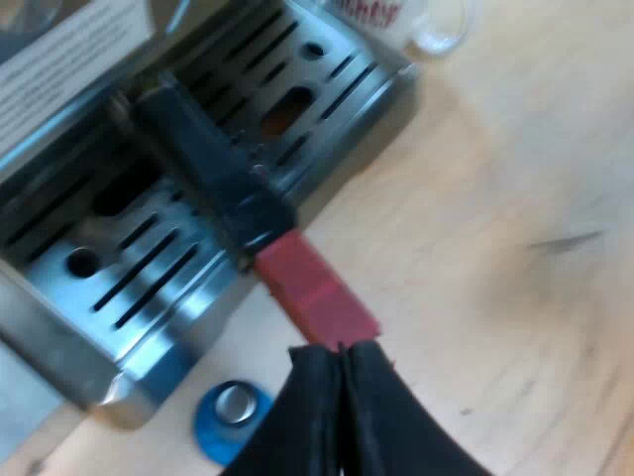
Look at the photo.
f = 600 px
foreground pick, the counter at pixel x=495, y=198 vs the slotted drip tray at pixel x=149, y=274	slotted drip tray
the spot at x=317, y=191 depth estimate (cm)	38.9
depth to the blue tamper at pixel x=234, y=421 (cm)	29.9
the spot at x=49, y=253 depth estimate (cm)	33.8
larger camera distance the spot at x=550, y=341 or the spot at x=488, y=25	spot at x=488, y=25
the spot at x=269, y=24 z distance from camera (cm)	43.5
